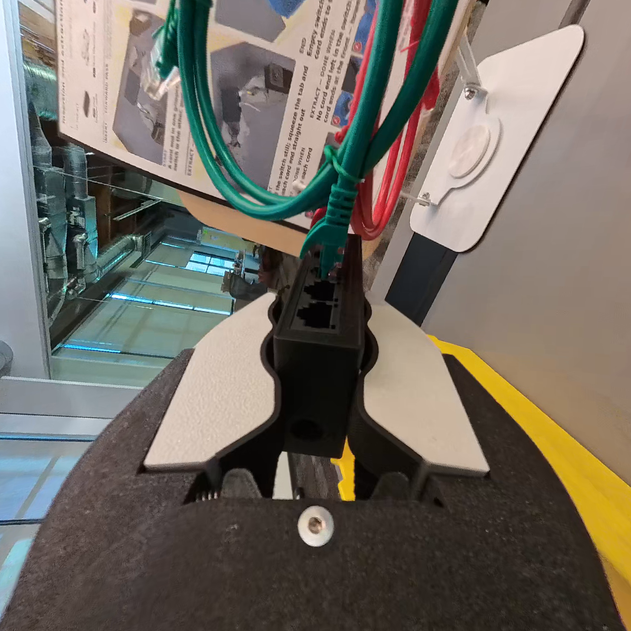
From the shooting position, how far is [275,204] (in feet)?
0.370

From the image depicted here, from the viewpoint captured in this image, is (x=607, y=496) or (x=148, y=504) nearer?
(x=148, y=504)

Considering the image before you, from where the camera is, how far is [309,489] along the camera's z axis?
2611 millimetres

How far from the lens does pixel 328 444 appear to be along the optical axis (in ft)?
0.318

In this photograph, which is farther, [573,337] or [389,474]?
[573,337]

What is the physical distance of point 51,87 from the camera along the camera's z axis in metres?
2.895

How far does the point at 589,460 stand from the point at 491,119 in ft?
1.199

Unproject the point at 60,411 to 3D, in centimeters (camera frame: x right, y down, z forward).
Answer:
(-239.8, 91.2, 286.9)

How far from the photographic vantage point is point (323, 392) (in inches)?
3.43

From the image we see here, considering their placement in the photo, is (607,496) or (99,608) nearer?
(99,608)

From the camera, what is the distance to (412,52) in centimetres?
11.6

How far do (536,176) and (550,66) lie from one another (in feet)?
0.368

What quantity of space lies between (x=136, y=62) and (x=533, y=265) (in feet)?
1.452

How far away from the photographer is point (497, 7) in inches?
15.29

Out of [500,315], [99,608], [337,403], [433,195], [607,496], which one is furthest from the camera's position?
[433,195]

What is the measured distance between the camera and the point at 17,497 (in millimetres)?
2317

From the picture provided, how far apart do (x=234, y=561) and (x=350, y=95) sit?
13.19 inches

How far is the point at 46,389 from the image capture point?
2.744m

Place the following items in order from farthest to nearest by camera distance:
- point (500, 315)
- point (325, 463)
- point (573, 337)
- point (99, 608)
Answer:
point (325, 463) → point (500, 315) → point (573, 337) → point (99, 608)

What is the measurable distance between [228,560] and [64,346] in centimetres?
490.2

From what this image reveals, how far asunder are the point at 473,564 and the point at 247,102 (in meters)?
0.357

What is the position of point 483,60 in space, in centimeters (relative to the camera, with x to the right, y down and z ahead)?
(22.4, -33.8, 39.5)

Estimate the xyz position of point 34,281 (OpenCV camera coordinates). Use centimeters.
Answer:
(-223.5, -26.8, 243.6)
